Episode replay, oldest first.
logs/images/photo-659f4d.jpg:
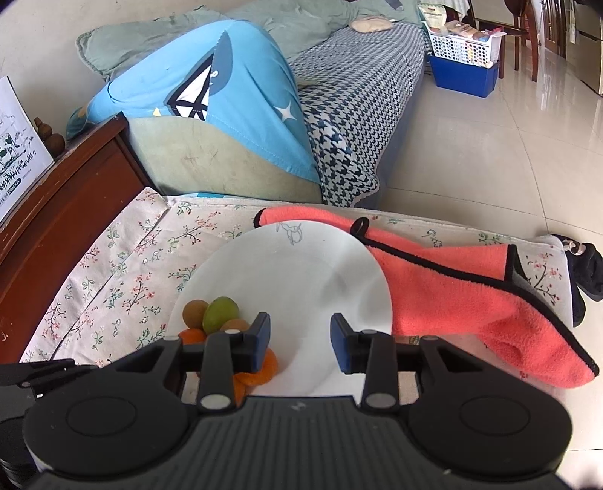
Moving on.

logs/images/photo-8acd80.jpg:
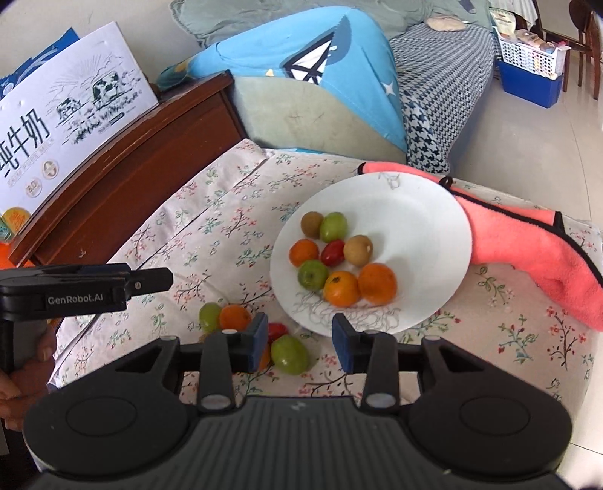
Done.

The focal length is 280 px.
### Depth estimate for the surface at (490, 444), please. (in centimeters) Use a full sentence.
The camera sees the surface at (490, 444) at a depth of 3.6 cm.

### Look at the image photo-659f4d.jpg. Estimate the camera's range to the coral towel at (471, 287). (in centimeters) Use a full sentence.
The estimated depth of the coral towel at (471, 287) from the camera is 15.9 cm.

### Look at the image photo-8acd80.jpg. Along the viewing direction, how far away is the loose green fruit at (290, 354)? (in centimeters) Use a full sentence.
The camera sees the loose green fruit at (290, 354) at a depth of 21.2 cm.

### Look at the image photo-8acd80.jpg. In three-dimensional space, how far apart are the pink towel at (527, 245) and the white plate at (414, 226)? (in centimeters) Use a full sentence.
A straight line from the pink towel at (527, 245) to the white plate at (414, 226) would be 12.0 cm long.

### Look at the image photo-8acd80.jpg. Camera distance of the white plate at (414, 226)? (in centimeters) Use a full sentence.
The scene depth at the white plate at (414, 226) is 27.0 cm.

